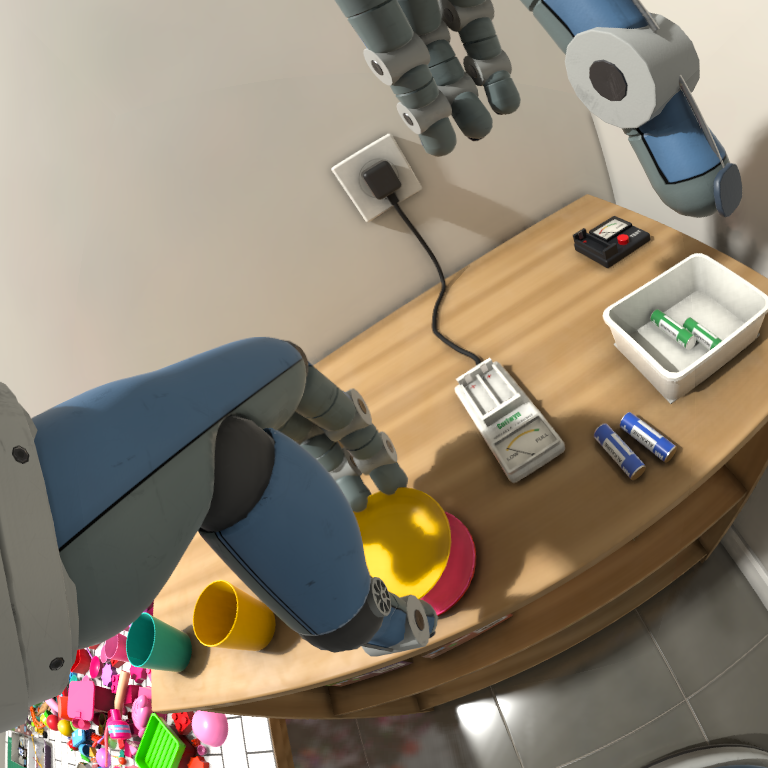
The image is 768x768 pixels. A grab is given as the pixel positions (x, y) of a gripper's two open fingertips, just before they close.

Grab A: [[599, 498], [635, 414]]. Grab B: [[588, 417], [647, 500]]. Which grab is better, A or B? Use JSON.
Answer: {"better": "B", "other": "blocked"}

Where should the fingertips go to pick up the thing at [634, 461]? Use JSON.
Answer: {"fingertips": [[598, 418], [641, 495]]}

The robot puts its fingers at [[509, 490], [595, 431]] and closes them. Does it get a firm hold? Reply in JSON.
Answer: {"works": false, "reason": "slips"}

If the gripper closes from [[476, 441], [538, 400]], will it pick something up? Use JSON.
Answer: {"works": true}

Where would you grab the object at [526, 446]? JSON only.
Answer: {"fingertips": [[469, 439], [540, 394]]}

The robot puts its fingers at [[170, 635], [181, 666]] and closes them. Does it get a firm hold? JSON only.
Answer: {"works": false, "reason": "slips"}

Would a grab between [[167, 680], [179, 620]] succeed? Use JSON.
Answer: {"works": true}

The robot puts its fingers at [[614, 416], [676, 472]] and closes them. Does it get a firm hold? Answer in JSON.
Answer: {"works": true}

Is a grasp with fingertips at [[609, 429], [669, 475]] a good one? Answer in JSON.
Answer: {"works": false, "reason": "slips"}

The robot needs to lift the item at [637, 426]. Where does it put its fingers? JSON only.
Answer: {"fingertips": [[617, 418], [679, 462]]}

